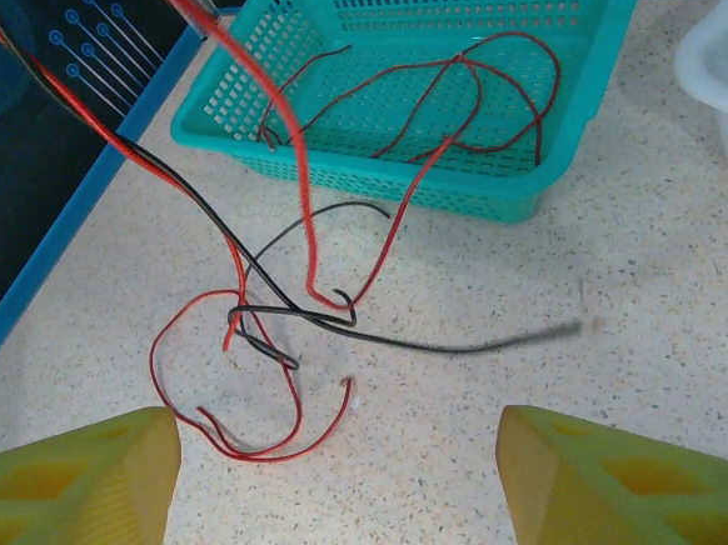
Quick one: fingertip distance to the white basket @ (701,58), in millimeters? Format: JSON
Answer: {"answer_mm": 302}
